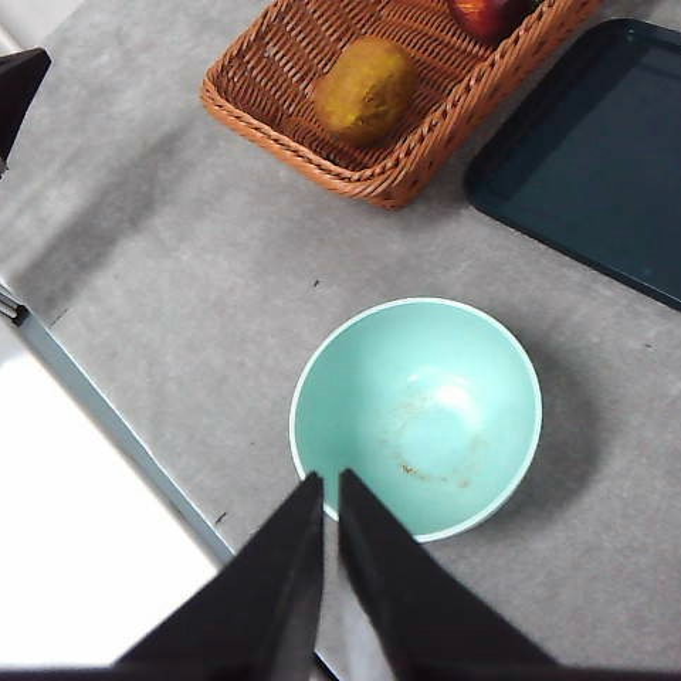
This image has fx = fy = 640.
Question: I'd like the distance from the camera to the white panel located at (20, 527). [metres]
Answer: 0.414 metres

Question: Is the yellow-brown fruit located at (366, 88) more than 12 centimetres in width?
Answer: No

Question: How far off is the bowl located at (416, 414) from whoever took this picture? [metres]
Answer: 0.353 metres

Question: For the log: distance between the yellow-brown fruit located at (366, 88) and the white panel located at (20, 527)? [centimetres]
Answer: 35.6 centimetres

